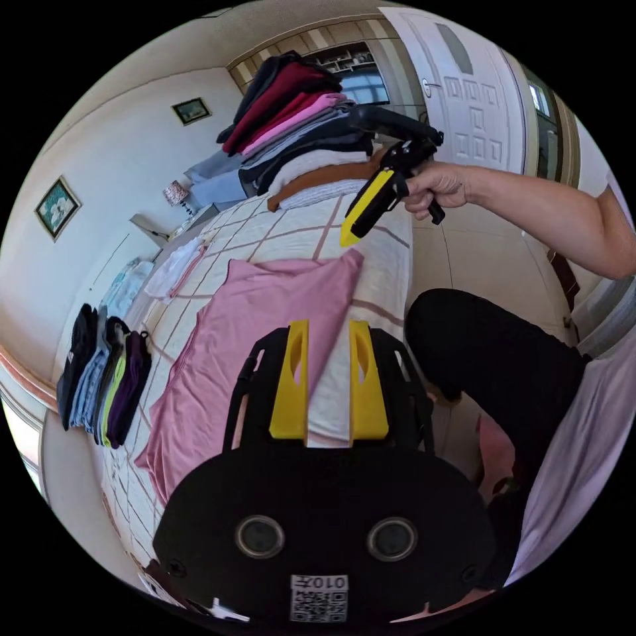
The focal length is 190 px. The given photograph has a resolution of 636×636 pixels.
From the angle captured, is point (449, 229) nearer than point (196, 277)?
No

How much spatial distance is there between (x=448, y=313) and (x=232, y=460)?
0.306 m

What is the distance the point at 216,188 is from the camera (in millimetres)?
1329

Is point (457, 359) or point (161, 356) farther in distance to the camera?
point (161, 356)

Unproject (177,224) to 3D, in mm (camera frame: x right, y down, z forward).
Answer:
(-1563, -1098, 1509)

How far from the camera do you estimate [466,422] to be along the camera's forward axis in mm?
541

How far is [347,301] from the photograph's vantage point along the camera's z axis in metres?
0.270

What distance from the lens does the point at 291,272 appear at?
33.9cm

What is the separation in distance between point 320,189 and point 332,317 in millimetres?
394

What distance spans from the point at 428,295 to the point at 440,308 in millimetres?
35

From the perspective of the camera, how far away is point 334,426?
8.00 inches

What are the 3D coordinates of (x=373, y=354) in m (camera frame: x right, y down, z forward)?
(0.027, 0.015, 0.093)

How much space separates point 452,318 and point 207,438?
420mm

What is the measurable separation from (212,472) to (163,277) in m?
0.844

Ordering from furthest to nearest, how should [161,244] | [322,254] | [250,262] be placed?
[161,244] → [250,262] → [322,254]

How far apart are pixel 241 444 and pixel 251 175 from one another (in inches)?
23.88

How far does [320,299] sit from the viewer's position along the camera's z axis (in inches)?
11.04

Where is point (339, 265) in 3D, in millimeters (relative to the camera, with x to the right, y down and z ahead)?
(33, -100, 302)

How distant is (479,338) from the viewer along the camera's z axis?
0.206 m

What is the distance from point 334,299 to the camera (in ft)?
0.901

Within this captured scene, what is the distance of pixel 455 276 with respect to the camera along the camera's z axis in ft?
2.793

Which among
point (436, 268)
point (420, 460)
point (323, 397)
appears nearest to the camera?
point (420, 460)

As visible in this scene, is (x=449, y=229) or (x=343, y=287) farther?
(x=449, y=229)
